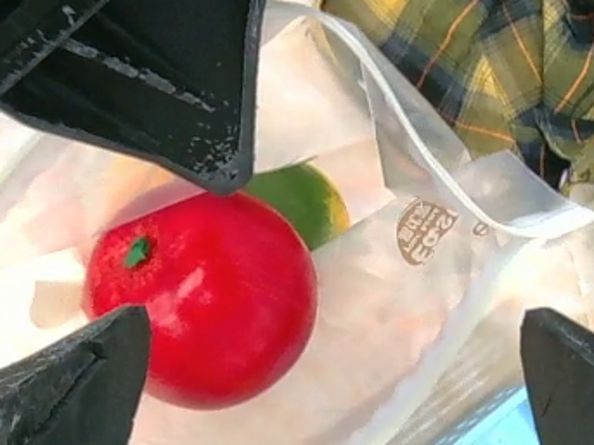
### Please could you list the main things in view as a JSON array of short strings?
["round red fruit or vegetable", "partly hidden green and yellow object", "translucent plastic bag", "brown printed mark", "plaid fabric", "black gripper parts", "light blue object"]

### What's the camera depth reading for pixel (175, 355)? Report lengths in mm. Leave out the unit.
219

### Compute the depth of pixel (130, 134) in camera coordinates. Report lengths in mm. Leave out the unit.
174

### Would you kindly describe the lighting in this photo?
Bright, with some washed-out areas.

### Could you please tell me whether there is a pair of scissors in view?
No, there isn't.

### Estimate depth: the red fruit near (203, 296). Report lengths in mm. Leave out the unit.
217

